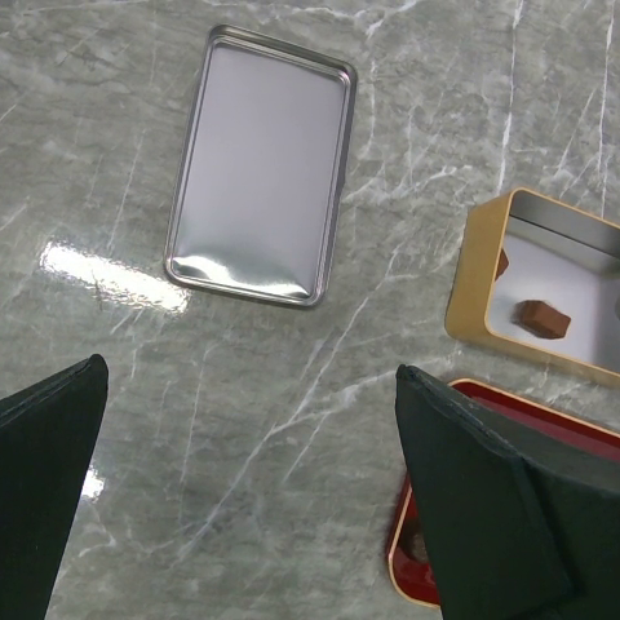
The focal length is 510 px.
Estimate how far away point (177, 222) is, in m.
0.359
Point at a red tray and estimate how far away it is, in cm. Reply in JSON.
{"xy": [413, 578], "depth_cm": 37.8}
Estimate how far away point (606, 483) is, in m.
0.064
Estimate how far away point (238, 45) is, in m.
0.379
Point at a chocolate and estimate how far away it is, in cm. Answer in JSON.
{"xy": [536, 317], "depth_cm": 40.5}
